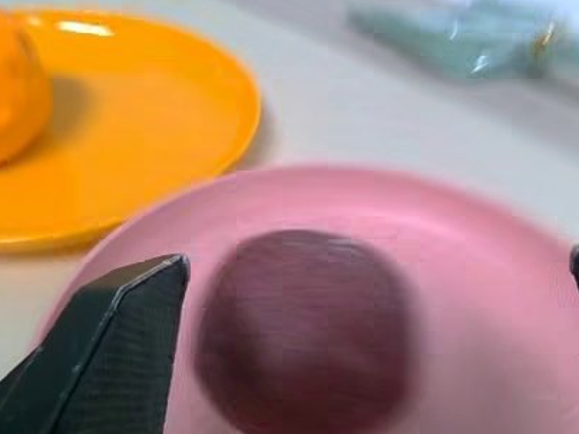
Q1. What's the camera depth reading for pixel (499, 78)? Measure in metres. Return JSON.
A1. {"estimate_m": 0.410}

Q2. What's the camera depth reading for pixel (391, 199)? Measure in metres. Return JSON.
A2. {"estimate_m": 0.239}

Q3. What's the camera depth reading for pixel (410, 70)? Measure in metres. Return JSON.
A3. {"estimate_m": 0.399}

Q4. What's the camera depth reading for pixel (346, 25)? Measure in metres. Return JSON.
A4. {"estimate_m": 0.462}

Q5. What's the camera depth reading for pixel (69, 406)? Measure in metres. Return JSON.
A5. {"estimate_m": 0.061}

